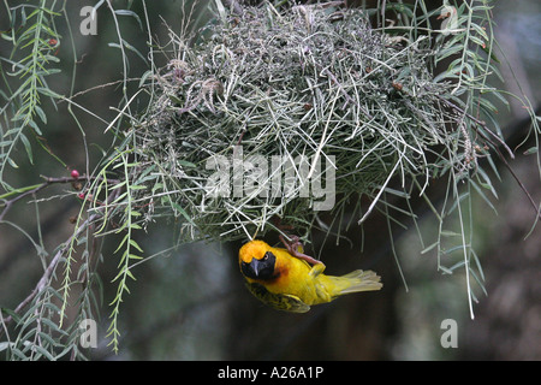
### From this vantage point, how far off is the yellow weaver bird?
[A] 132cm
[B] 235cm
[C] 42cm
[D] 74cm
D

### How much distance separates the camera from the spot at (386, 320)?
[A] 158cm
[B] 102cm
B

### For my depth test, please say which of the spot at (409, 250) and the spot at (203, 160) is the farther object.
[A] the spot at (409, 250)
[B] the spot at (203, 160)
A

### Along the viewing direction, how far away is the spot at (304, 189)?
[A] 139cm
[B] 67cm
B

